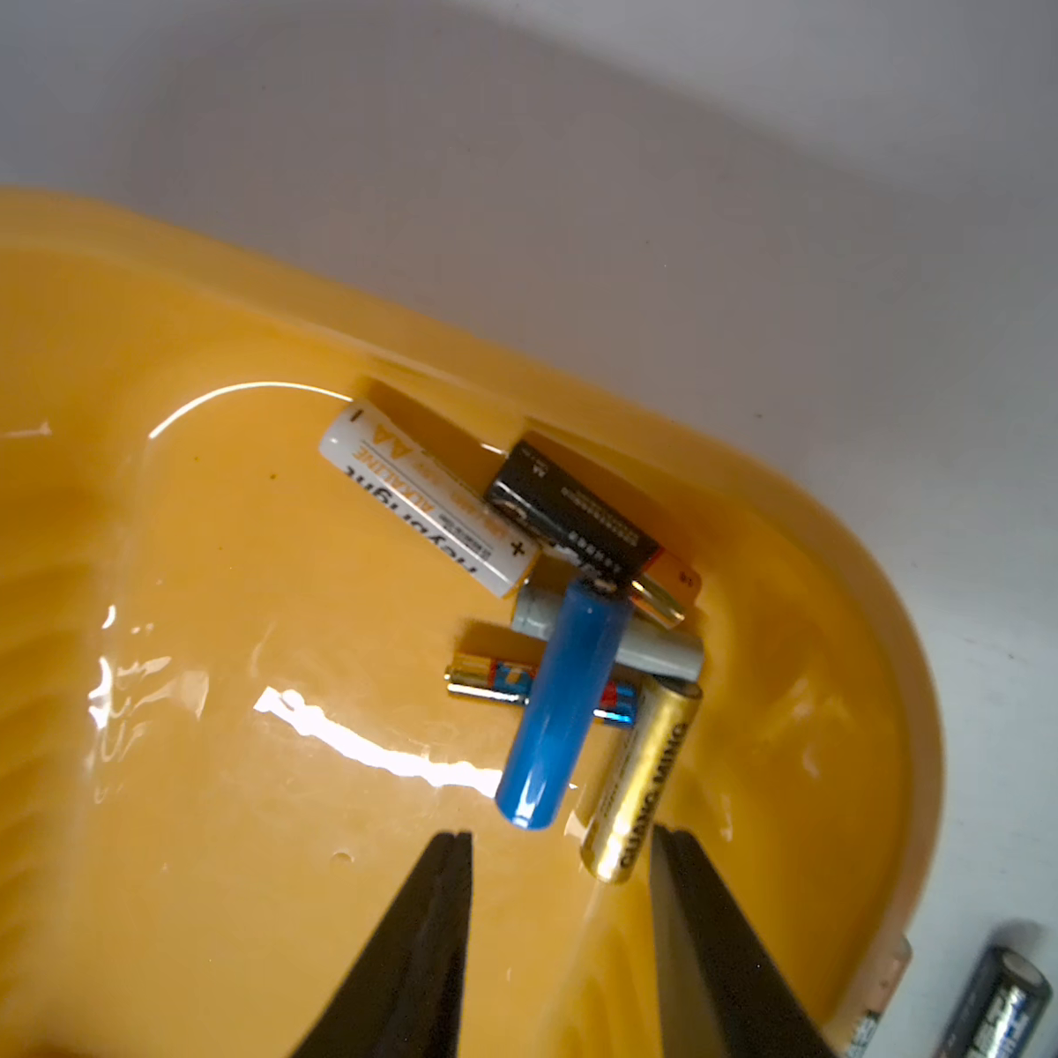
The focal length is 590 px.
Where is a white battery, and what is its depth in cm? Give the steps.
Position in the image: (369, 450)
Opposite edges: (335, 420), (525, 577)
Apparent span = √((525 - 335)² + (577 - 420)²) = 246 px
Actual span ≈ 4.8 cm
Depth = focal length × actual span / apparent span = 590 × 4.8 / 246 = 11.5 cm
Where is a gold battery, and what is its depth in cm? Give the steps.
Position in the image: (669, 703)
Opposite edges: (600, 879), (676, 679)
Apparent span = √((676 - 600)² + (879 - 679)²) = 214 px
Actual span ≈ 5.1 cm
Depth = focal length × actual span / apparent span = 590 × 5.1 / 214 = 14.1 cm
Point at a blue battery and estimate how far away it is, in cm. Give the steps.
Position in the image: (592, 619)
Opposite edges: (519, 826), (605, 583)
Apparent span = √((605 - 519)² + (826 - 583)²) = 258 px
Actual span ≈ 5.1 cm
Depth = focal length × actual span / apparent span = 590 × 5.1 / 258 = 11.7 cm
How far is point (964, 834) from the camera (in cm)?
15.3
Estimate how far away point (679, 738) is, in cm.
13.5
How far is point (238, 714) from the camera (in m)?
0.141
